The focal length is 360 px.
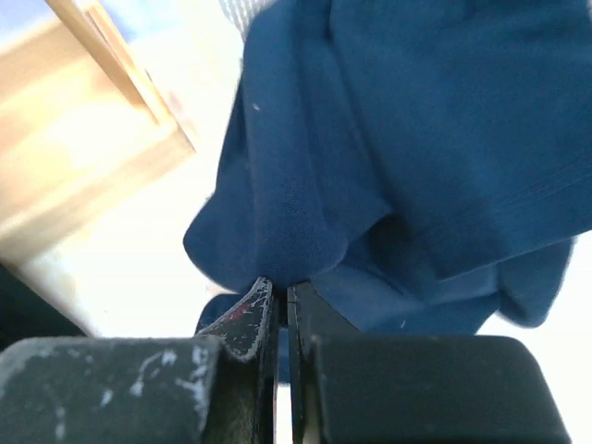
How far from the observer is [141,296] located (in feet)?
1.111

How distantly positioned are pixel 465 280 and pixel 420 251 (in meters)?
0.050

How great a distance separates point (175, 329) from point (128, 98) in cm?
26.3

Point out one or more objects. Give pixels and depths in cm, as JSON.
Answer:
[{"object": "navy cloth", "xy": [416, 140], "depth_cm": 16.6}]

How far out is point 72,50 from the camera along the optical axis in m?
0.440

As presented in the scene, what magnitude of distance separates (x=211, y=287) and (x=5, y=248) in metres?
0.199

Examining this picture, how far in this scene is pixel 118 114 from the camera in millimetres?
411

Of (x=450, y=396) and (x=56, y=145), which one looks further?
(x=56, y=145)

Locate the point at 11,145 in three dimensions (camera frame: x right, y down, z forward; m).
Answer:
(-0.326, -0.091, 0.411)

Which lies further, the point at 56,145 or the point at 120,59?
the point at 56,145

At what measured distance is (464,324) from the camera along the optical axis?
0.803ft

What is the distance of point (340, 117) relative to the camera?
189mm

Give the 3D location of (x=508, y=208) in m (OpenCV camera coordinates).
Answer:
(0.085, -0.007, 0.143)

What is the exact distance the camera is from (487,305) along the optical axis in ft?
0.782

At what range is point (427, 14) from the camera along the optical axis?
0.196 m

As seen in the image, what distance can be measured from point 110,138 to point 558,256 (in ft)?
1.376

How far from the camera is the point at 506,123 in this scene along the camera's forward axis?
0.158 m

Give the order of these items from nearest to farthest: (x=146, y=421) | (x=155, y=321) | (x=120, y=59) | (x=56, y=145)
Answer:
(x=146, y=421) → (x=155, y=321) → (x=120, y=59) → (x=56, y=145)
